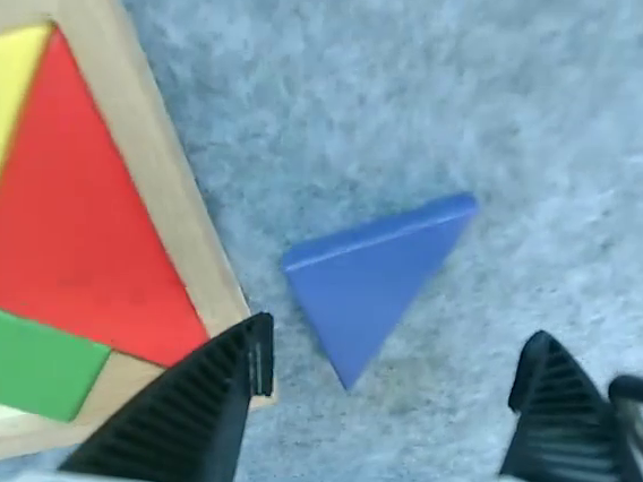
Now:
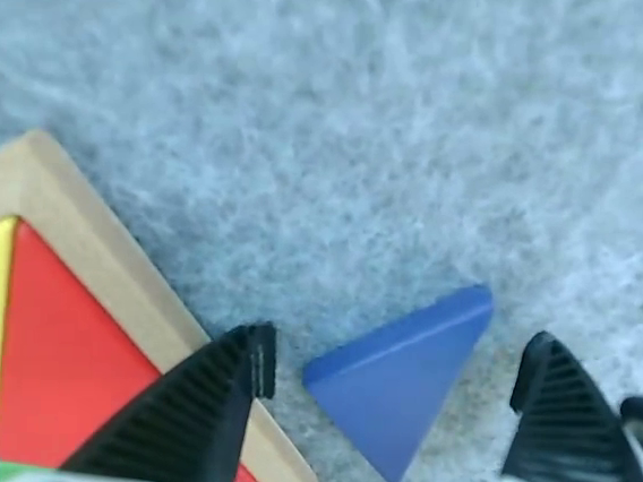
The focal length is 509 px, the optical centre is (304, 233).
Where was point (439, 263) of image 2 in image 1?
[435, 163]
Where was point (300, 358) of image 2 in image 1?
[286, 242]
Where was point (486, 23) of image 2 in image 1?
out of view
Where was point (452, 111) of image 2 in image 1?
[478, 7]
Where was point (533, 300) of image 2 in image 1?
[511, 220]
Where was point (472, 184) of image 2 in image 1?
[481, 88]
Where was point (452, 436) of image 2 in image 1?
[410, 349]
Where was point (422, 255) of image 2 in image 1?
[422, 152]
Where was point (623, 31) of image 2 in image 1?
out of view
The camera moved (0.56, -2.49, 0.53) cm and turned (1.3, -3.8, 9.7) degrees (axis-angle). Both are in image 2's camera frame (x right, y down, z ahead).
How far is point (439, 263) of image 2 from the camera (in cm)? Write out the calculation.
Same point in image 1: (435, 163)
Lens distortion: small
Corrected for the turn = (435, 163) rotated by (-1.3, 3.8, -9.7) degrees = (458, 149)
Disparity in y = 149 − 263 = -114 px
Pixels from centre = 149 − 233 = -84 px
Depth = (focal length × move down − pixels from centre × move ahead) / disparity = (509 × (-2.49) − (-84) × 0.53) / (-114) = (-1267.41 − (-44.52)) / (-114) = -1222.89 / (-114) = 10.7 cm
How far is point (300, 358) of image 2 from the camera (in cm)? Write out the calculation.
Same point in image 1: (286, 242)
Lens distortion: small
Corrected for the turn = (286, 242) rotated by (-1.3, 3.8, -9.7) degrees = (322, 254)
Disparity in y = 254 − 358 = -104 px
Pixels from centre = 254 − 233 = 21 px
Depth = (focal length × move down − pixels from centre × move ahead) / disparity = (509 × (-2.49) − 21 × 0.53) / (-104) = (-1267.41 − 11.13) / (-104) = -1278.54 / (-104) = 12.3 cm
